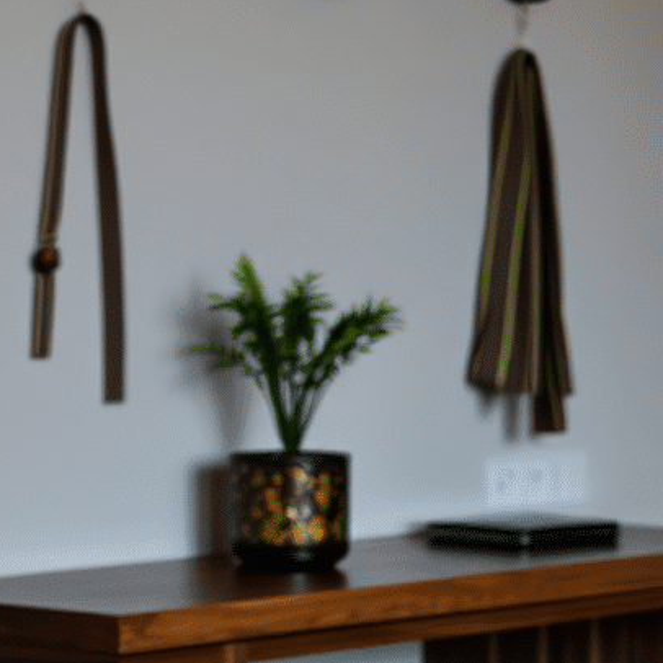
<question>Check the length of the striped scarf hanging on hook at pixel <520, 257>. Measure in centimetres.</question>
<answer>Approx. 32 cm</answer>
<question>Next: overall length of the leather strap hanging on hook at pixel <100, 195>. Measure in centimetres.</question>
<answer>Approx. 30 cm</answer>
